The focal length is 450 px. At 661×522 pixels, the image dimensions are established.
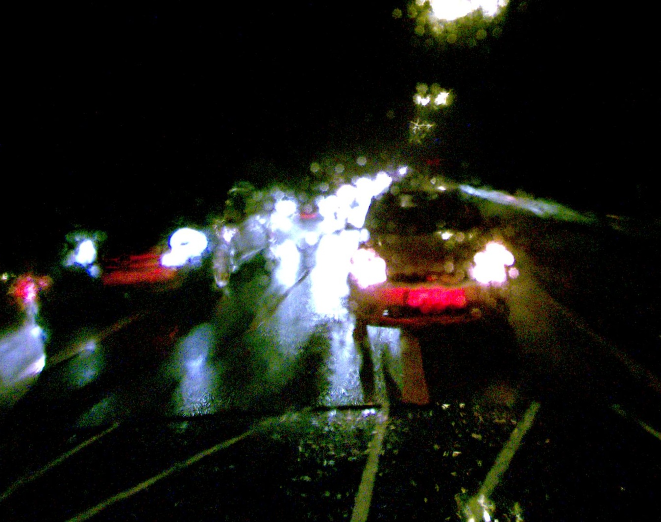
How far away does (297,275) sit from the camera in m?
8.22

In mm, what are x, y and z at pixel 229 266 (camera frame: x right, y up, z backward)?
(-1481, -65, -6985)

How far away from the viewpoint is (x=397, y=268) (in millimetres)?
4248

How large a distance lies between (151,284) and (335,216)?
27.5ft

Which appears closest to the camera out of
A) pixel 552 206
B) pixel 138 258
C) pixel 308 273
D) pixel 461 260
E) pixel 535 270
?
pixel 461 260

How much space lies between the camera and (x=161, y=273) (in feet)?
19.7

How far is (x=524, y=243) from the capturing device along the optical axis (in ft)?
31.6

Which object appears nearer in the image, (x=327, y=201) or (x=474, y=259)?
(x=474, y=259)

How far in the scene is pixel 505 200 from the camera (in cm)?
1395

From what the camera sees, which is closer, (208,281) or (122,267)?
(122,267)

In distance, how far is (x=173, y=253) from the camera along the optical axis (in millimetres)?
6108

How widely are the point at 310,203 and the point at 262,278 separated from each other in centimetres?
608

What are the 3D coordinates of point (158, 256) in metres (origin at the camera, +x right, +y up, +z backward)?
(-2.16, 0.08, -6.03)

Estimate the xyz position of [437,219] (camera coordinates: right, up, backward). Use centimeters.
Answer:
(144, 54, -592)

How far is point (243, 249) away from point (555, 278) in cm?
504

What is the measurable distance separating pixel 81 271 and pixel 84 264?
520 millimetres

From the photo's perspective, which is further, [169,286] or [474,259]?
[169,286]

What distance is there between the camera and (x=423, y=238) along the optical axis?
19.5ft

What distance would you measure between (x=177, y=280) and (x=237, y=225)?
1518 mm

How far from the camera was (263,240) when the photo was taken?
8701 mm

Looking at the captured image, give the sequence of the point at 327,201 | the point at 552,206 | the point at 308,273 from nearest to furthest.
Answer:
the point at 308,273, the point at 552,206, the point at 327,201

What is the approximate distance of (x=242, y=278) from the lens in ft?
27.1

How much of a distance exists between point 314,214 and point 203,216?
488cm
